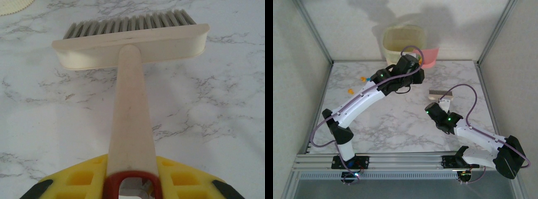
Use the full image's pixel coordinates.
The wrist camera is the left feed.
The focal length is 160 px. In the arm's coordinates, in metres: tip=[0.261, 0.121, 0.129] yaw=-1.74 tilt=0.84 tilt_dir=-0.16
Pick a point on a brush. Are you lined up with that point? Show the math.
Brush: at (132, 41)
Going straight down, the gripper lands at: (133, 163)
Error right in the picture ≈ -0.001 m
Error up in the picture ≈ 0.106 m
Picture right, in the arm's axes = (cos(yaw), sin(yaw)) = (cos(-1.74), sin(-1.74)) = (-0.168, -0.986)
Picture up, in the arm's axes = (-sin(yaw), cos(yaw)) = (0.986, -0.168)
Move = error right * picture right + error up * picture up = -0.001 * (-0.168, -0.986) + 0.106 * (0.986, -0.168) = (0.105, -0.017) m
Goal = tip + move = (0.261, 0.121) + (0.105, -0.017) = (0.366, 0.104) m
Length of the move = sqrt(0.105^2 + (-0.017)^2) = 0.106 m
Lined up (within 0.02 m)? 0.106 >= 0.02, so no
